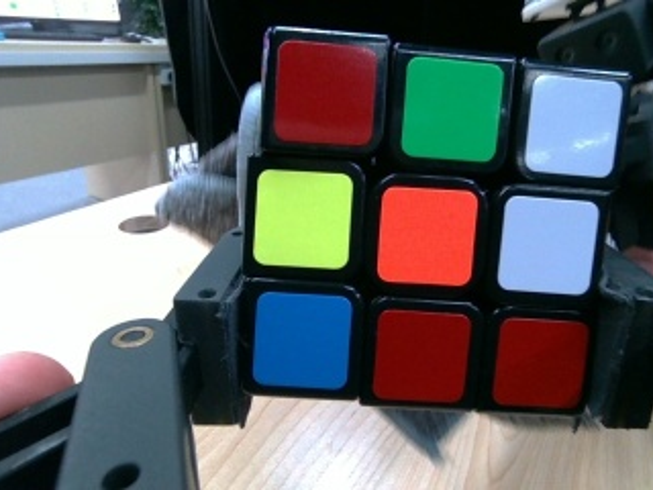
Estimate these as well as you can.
How far is the spot at pixel x=511, y=317 from where the picture was taken? No need to be exact.
Answer: Roughly 8 centimeters from the viewpoint.
How far is the spot at pixel x=86, y=92 from where the picture was taken? No need to be exact.
Answer: Roughly 159 centimeters from the viewpoint.
How far is the spot at pixel x=98, y=143 from where the picture was taken? No need to be exact.
Answer: Roughly 167 centimeters from the viewpoint.
How far is the spot at pixel x=9, y=41 from where the picture was taken? No need to be exact.
Answer: Roughly 138 centimeters from the viewpoint.
How far is the spot at pixel x=570, y=393 from where the picture was taken? No need to be exact.
Answer: Roughly 8 centimeters from the viewpoint.
